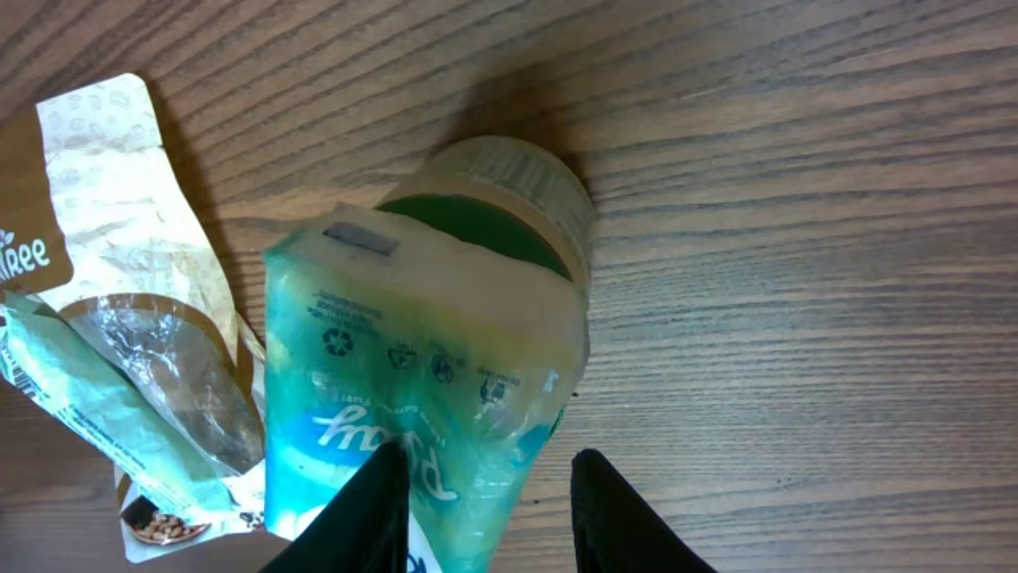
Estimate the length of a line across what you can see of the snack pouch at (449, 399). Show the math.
Physical size ≈ 4.7 cm
Edge pixels: (269, 361), (554, 421)
Size in pixels = √((554 − 269)² + (421 − 361)²) = 291 px
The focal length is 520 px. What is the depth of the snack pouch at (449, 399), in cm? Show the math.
Depth = focal length × physical size / size in pixels = 520 × 4.7 / 291 = 8.4 cm
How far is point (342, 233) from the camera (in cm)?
8.3
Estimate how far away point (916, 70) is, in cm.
13.7
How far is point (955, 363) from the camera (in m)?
0.174
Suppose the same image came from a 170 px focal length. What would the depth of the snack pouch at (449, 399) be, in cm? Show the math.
Depth = focal length × physical size / size in pixels = 170 × 4.7 / 291 = 2.7 cm
